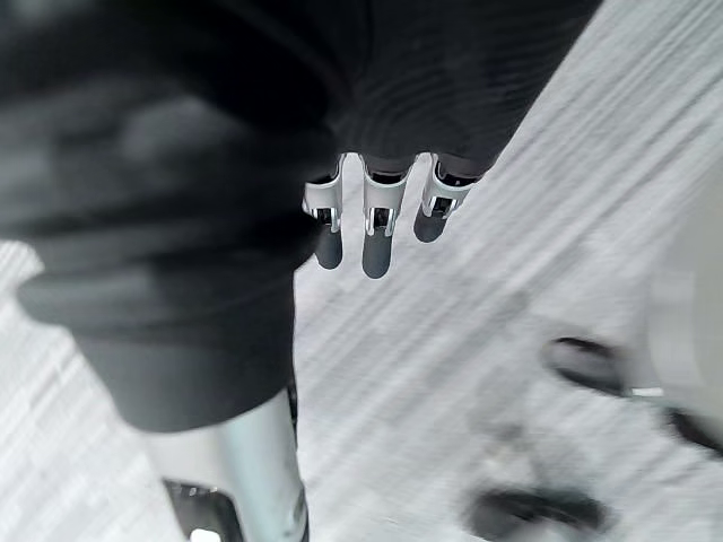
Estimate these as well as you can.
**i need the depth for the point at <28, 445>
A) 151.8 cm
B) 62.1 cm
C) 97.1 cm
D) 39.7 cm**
C

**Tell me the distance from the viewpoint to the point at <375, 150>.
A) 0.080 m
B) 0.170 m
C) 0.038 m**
A

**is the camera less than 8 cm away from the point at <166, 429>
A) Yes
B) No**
A

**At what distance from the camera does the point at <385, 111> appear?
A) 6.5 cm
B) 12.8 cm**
A

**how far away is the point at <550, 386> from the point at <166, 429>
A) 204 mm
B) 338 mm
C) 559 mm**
C

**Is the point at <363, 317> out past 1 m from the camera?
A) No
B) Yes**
A

